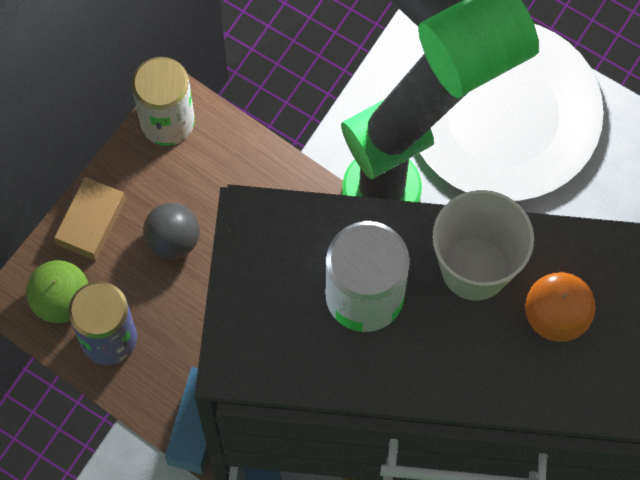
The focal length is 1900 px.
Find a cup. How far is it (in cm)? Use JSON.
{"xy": [481, 243], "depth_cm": 181.0}
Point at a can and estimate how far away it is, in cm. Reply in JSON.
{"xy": [103, 323], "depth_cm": 210.5}
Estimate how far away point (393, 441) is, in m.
1.797
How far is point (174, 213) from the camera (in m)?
2.208
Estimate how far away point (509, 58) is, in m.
1.601
